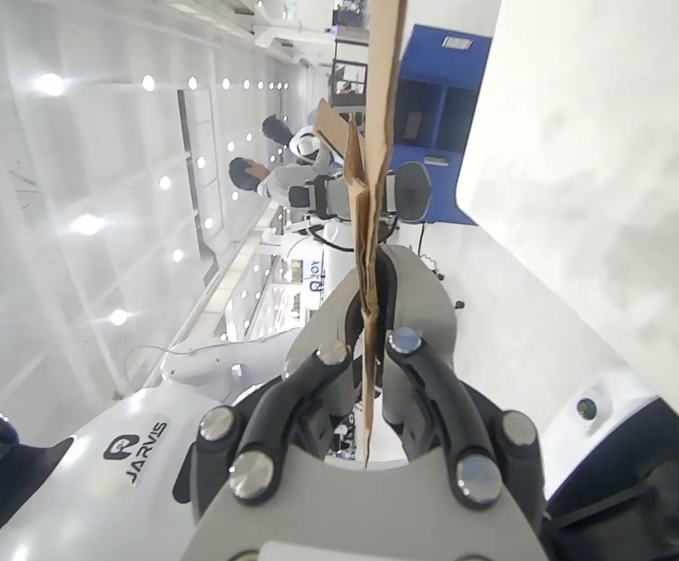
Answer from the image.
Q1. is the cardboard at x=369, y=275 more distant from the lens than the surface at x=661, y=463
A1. no

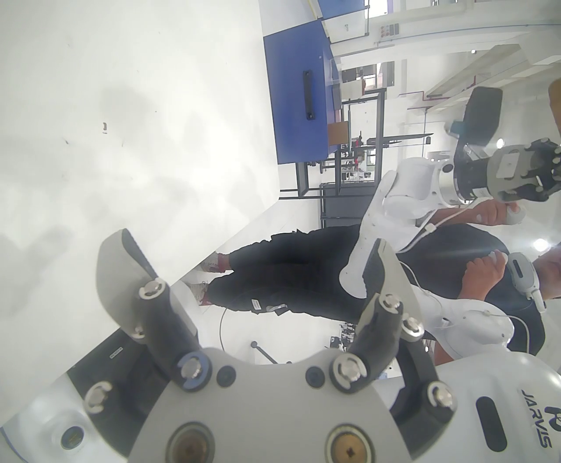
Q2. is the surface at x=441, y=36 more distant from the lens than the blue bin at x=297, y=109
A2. yes

